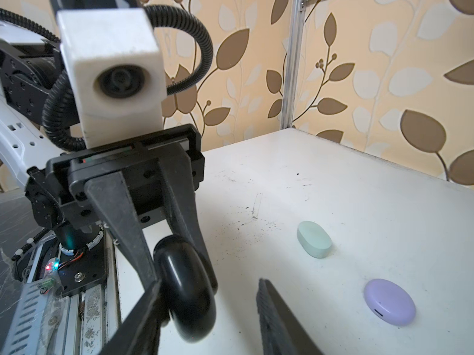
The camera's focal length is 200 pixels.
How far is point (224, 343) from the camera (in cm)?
23.9
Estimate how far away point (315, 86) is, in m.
0.738
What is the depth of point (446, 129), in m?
0.470
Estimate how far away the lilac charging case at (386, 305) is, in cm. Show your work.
True span ≈ 4.6 cm
Edges: (379, 317), (399, 287)
Span in the image = √((399 - 379)² + (317 - 287)²) = 36 px
Distance = focal length × true span / span in the image = 200 × 4.6 / 36 = 25.6 cm
